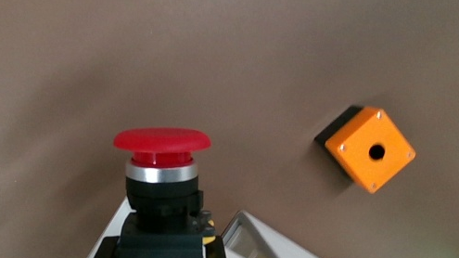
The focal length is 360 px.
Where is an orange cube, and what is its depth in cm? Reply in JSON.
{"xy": [366, 148], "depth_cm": 42.9}
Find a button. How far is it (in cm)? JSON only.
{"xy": [162, 169], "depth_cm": 13.4}
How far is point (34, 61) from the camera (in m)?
0.44
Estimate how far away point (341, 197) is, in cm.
50.5
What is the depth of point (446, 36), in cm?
48.2
